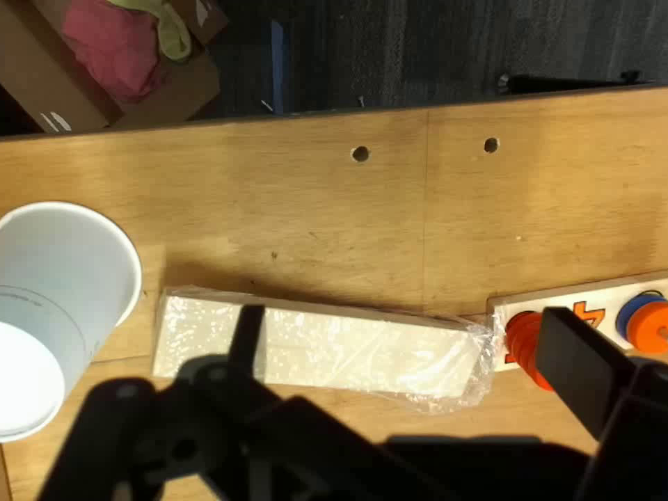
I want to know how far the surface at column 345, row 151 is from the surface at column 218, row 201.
8.0 centimetres
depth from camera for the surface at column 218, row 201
29.6 centimetres
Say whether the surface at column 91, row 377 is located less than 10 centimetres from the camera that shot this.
nope
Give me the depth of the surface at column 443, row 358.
34.1 centimetres
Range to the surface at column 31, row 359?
20.7 centimetres
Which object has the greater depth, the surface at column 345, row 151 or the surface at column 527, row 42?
the surface at column 527, row 42
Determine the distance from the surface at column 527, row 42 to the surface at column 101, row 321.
129.7 centimetres
